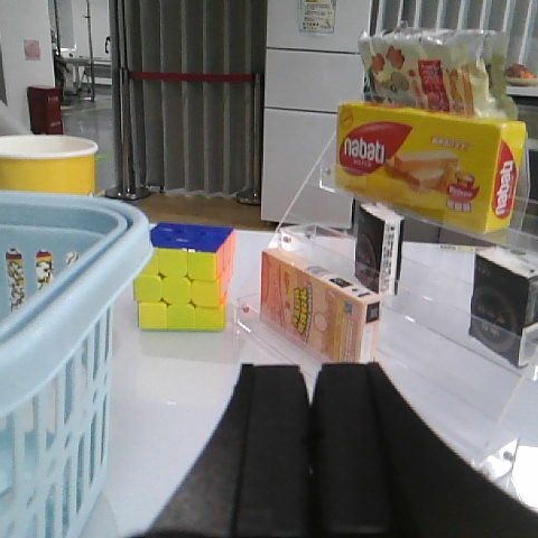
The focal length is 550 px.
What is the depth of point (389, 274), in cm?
50.6
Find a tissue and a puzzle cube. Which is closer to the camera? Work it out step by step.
Tissue: pixel (509, 305), depth ≈ 39.6 cm
Puzzle cube: pixel (184, 277), depth ≈ 56.4 cm
Compare the depths: 39.6 < 56.4
Answer: tissue
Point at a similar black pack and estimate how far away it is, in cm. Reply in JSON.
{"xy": [378, 247], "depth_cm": 49.9}
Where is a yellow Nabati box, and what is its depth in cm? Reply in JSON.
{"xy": [427, 163], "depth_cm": 50.4}
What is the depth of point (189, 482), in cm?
7.9
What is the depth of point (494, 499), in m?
0.075
